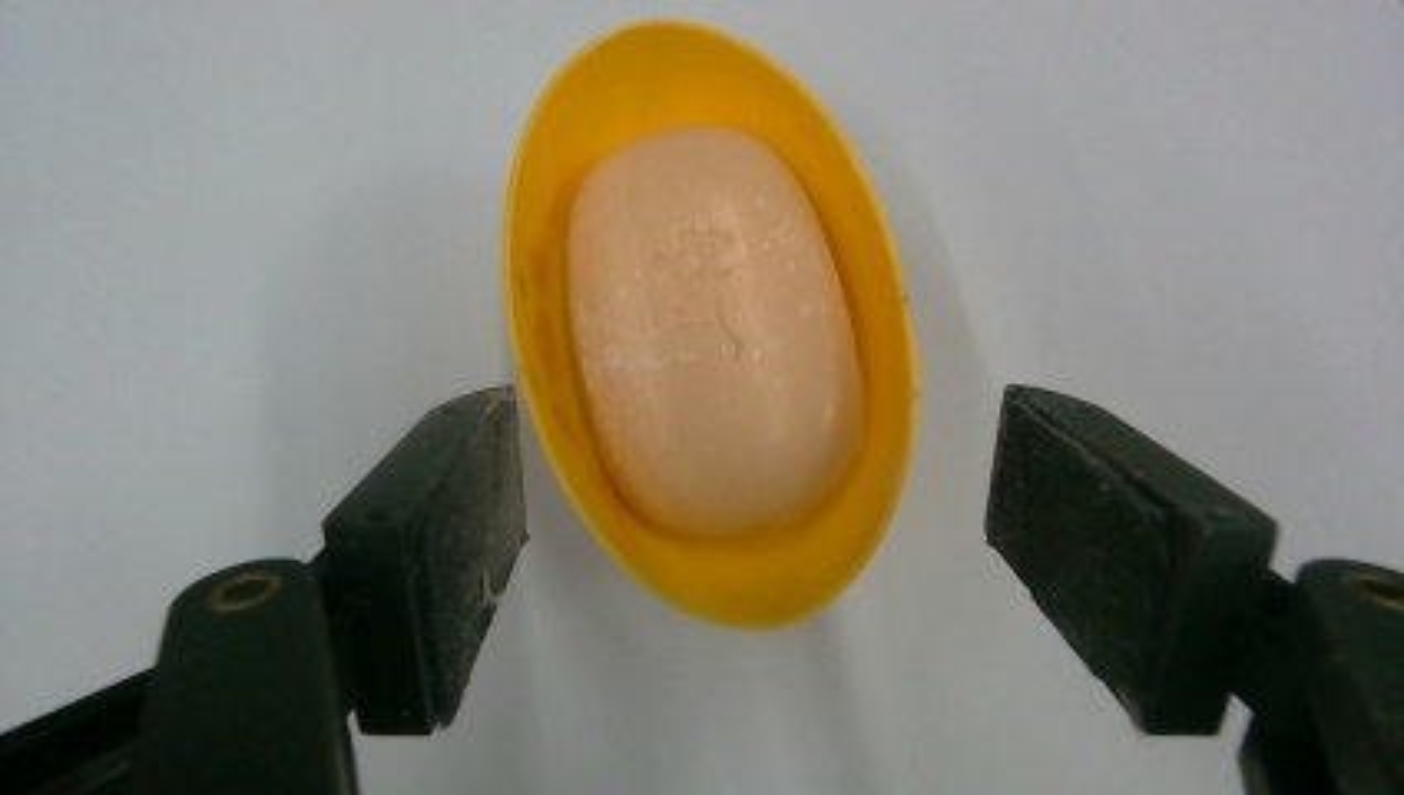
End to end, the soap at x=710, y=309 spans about 88 millimeters.
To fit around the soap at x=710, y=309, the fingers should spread 55 millimeters.
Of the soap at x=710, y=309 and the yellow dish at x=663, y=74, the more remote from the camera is the yellow dish.
